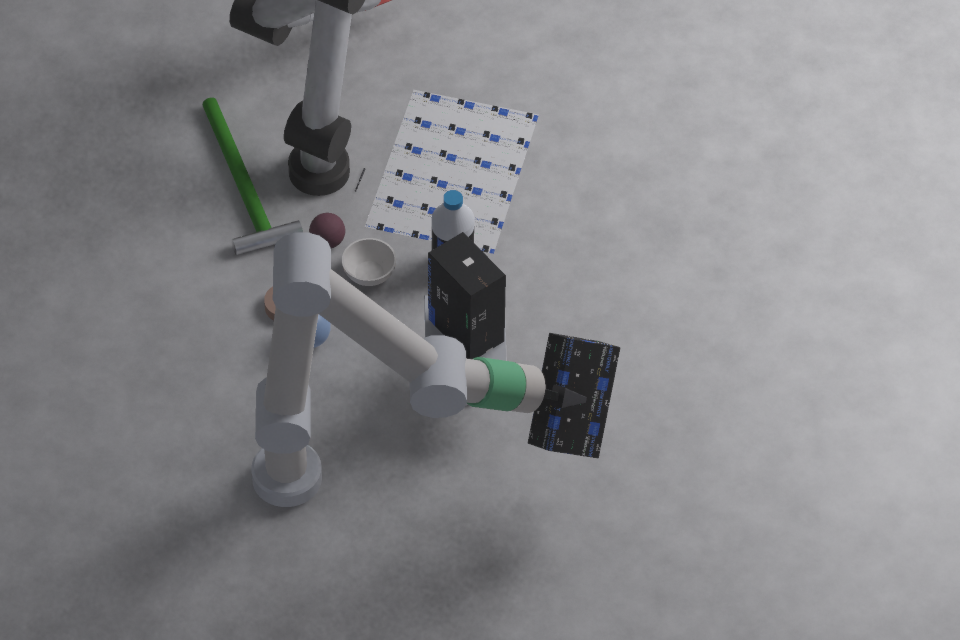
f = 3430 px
Where along the depth axis is the point at (859, 530), counting from the camera? [meters] Reply in plain English.

Roughly 5.06 meters from the viewpoint.

Check: the point at (236, 354) nearer than 10 meters to camera? Yes or no?

yes

At what distance from the camera does the box at pixel (583, 378) appear? [meters] Reply in plain English.

It's 4.92 meters away.

Compute the depth of the point at (449, 51) in camera coordinates. [meters] Reply in plain English.

5.62 meters, roughly.

Camera-to-hammer at pixel (245, 188) range? [meters] Reply in plain English.

Roughly 5.41 meters.

